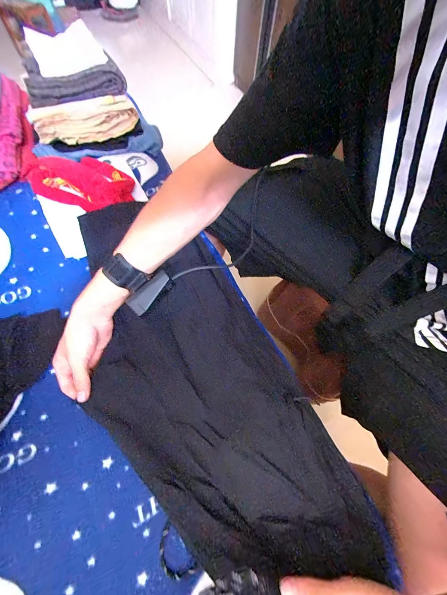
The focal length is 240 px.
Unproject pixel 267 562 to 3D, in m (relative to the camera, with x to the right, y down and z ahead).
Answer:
(0.050, 0.297, 0.270)

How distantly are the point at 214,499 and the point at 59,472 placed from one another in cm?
21.8

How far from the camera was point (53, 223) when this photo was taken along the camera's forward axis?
498mm

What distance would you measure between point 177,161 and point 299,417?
0.82 meters

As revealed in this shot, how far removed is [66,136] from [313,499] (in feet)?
2.70

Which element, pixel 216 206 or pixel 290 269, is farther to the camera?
pixel 290 269

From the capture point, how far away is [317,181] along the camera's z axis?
364 millimetres

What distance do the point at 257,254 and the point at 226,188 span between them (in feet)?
0.66

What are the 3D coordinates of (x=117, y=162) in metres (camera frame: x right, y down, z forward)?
(-0.277, -0.352, 0.631)

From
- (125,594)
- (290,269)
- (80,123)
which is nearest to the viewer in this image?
(125,594)

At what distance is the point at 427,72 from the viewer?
195 millimetres

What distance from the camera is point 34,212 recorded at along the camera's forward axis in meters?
0.49

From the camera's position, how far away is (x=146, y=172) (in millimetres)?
601

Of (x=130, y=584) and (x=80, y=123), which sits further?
(x=80, y=123)

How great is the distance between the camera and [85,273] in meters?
0.48

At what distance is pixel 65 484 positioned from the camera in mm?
330

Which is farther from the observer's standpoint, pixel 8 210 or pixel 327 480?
pixel 8 210

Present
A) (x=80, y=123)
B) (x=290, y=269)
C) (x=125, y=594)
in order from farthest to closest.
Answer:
(x=80, y=123) → (x=290, y=269) → (x=125, y=594)

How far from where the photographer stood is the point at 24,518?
311 mm

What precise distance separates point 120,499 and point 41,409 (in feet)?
0.59

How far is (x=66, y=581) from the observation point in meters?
0.29

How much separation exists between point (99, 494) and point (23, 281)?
0.39 meters

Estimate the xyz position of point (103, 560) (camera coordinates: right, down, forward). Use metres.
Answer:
(-0.150, 0.327, 0.301)
